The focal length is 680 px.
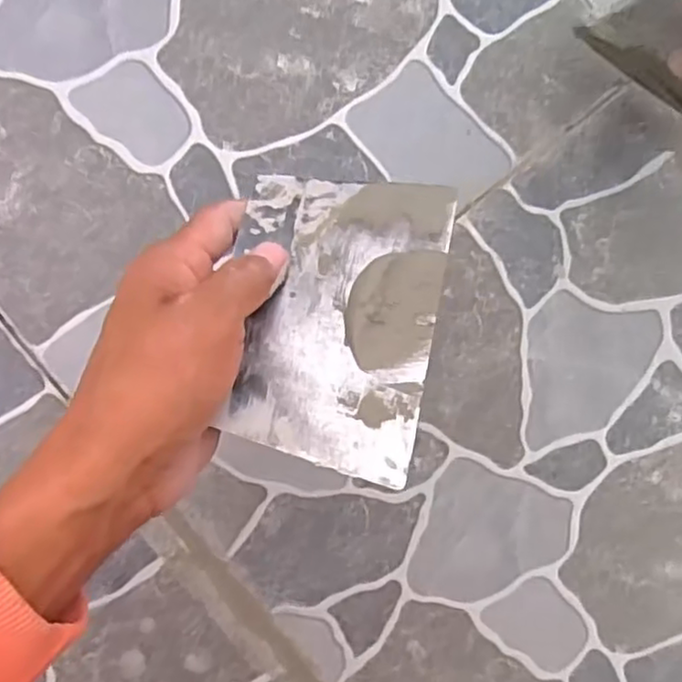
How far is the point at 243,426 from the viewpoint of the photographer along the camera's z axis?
0.268m

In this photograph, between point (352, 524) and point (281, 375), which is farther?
point (352, 524)

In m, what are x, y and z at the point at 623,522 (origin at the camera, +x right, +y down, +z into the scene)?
(0.181, 0.117, 0.436)

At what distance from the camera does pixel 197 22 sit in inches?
15.96

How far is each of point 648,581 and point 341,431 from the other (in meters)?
0.289

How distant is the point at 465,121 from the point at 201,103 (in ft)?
0.530

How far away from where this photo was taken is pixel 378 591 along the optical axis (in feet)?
1.385

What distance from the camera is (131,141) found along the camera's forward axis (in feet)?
1.319

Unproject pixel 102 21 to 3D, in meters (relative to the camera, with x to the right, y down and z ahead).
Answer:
(-0.140, -0.188, 0.399)

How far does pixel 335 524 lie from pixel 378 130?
9.61 inches

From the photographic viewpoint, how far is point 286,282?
294 mm

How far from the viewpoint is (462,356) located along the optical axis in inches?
16.74

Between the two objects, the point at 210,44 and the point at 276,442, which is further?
the point at 210,44

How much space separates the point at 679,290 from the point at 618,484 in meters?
0.130

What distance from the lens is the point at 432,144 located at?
419 mm

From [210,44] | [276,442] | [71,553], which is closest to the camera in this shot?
[71,553]

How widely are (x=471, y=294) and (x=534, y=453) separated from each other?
108mm

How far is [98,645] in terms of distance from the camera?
1.324 ft

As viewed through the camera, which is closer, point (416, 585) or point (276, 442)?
point (276, 442)

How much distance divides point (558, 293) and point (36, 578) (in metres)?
0.331

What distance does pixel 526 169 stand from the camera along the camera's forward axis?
0.425m

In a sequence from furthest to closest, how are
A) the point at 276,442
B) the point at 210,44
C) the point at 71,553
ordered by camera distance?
the point at 210,44 → the point at 276,442 → the point at 71,553

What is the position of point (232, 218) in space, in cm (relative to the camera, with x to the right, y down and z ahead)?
(-4.8, -5.5, 30.3)
